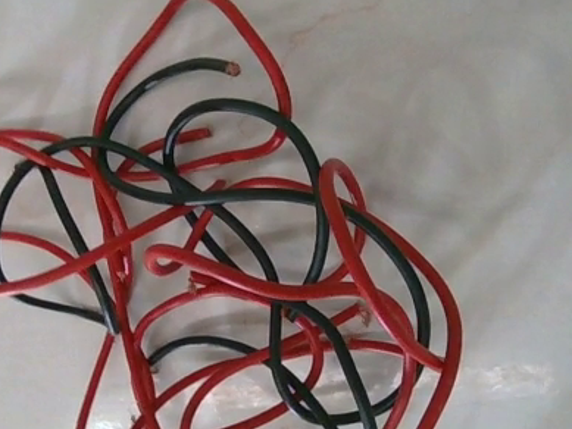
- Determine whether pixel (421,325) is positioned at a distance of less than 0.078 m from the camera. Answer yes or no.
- no
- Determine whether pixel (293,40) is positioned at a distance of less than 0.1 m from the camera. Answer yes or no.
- no
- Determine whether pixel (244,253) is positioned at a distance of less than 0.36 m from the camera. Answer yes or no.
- yes
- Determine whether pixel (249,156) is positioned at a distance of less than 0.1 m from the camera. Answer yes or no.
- no
